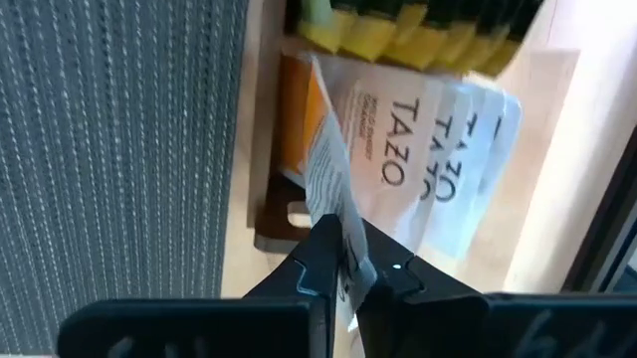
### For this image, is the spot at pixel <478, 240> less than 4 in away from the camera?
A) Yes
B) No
B) No

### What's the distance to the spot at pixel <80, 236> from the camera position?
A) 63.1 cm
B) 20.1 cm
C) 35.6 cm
B) 20.1 cm

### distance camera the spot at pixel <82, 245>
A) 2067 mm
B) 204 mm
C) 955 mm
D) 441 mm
B) 204 mm

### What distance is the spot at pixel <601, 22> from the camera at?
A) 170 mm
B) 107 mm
A) 170 mm

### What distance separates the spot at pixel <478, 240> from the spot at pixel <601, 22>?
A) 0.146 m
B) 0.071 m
A) 0.146 m

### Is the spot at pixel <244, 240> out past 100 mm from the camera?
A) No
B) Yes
B) Yes

